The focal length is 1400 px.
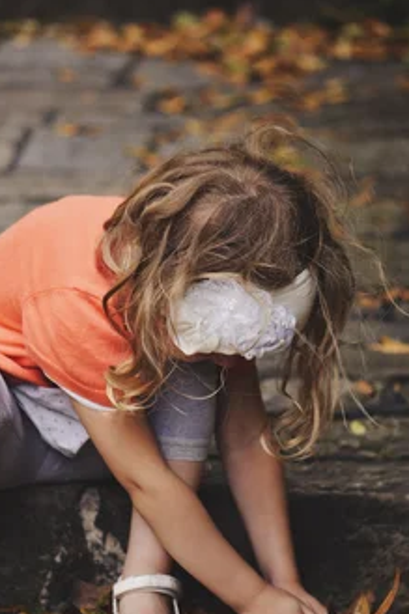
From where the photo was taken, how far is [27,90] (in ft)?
17.5

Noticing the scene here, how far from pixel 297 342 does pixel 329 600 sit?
55cm

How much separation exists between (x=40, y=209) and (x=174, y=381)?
47 centimetres

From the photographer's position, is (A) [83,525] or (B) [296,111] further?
(B) [296,111]

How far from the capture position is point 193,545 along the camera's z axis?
244 cm

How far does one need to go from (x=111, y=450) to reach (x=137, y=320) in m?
0.27

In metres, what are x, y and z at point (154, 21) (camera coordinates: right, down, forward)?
(-0.22, -1.25, 6.22)

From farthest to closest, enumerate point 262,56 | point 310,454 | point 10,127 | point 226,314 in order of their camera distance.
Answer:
point 262,56
point 10,127
point 310,454
point 226,314

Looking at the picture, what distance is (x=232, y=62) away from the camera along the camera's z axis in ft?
18.5

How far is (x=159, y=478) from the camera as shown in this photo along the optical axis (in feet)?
7.96

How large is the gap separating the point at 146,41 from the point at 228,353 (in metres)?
3.88

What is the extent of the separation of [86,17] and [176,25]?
1.36ft

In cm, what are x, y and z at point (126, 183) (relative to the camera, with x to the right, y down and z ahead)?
(-24, -37, 428)

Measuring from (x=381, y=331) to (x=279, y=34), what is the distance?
290 cm

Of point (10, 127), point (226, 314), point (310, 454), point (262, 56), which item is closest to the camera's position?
point (226, 314)

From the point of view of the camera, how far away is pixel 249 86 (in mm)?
5361

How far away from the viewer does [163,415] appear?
250 cm

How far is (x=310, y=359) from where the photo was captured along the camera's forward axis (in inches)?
100

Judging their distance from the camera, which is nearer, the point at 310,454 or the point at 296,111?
the point at 310,454

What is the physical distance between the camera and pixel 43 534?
8.76 ft

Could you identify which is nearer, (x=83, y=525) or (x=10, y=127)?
(x=83, y=525)

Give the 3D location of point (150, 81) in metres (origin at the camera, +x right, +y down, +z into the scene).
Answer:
(-0.21, -0.86, 5.44)

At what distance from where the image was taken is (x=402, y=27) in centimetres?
616
